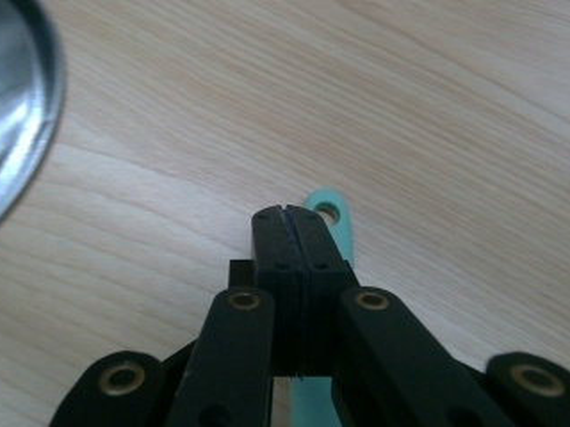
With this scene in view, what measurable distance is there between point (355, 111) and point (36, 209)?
0.364 feet

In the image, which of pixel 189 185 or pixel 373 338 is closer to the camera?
pixel 373 338

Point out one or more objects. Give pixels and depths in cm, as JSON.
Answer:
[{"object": "thin teal strip", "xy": [332, 210], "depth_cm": 12.6}]

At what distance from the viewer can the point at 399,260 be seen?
121 mm

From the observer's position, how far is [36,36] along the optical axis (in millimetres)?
134

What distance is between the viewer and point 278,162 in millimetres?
128

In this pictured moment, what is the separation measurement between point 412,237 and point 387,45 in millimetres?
71

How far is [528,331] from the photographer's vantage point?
0.12 metres

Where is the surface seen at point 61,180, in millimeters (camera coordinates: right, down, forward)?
(-74, -11, 122)

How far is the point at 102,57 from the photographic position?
136 mm

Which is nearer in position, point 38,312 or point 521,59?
point 38,312

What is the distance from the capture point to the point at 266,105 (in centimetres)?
13.4

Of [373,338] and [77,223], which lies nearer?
[373,338]

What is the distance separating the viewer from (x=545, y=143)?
0.14 meters

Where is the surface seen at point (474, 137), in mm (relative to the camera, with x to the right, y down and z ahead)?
(62, -25, 134)

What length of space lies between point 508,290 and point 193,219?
0.10 meters

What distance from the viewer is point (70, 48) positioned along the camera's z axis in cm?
13.7

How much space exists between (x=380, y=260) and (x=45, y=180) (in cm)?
11.1
